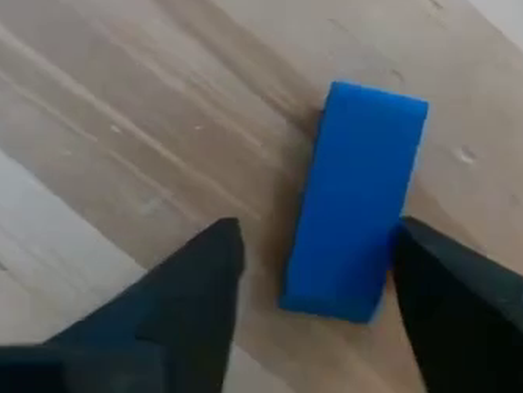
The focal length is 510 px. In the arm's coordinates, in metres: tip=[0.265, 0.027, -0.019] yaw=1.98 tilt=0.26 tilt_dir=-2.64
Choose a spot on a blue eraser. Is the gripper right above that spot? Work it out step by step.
Blue eraser: at (358, 184)
Going straight down, the gripper lands at: (319, 238)
Offset right in the image: about 0.007 m
Offset up in the image: about 0.013 m
Image right, in the arm's axes = (cos(yaw), sin(yaw)) = (cos(1.98), sin(1.98)) = (-0.398, 0.917)
Image up, in the arm's axes = (-sin(yaw), cos(yaw)) = (-0.917, -0.398)
Move = offset right * image right + offset up * image up = 0.007 * (-0.398, 0.917) + 0.013 * (-0.917, -0.398) = (-0.015, 0.001) m
Goal = tip + move = (0.265, 0.027) + (-0.015, 0.001) = (0.250, 0.028) m
Length of the move = sqrt((-0.015)^2 + 0.001^2) = 0.015 m
Lined up (within 0.02 m)? 0.015 < 0.02, so yes
